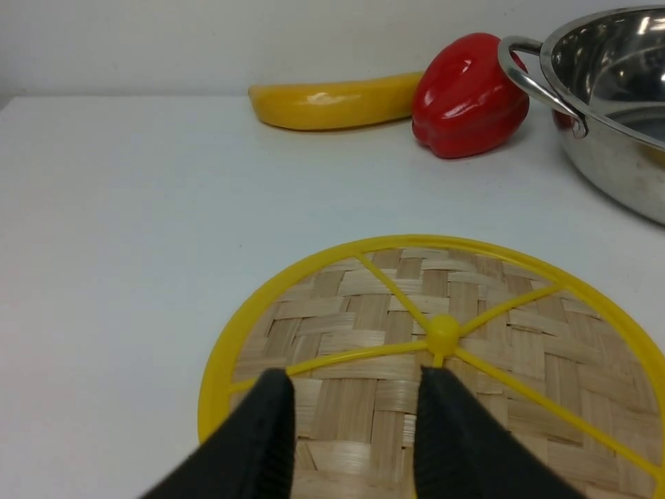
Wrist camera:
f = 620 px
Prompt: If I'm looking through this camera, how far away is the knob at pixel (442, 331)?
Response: Approximately 28.6 cm.

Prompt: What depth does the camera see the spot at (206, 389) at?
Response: It's roughly 29.9 cm from the lens.

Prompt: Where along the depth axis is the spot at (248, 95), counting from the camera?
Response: Estimated at 56.4 cm.

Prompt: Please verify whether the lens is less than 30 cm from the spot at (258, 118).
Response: nope

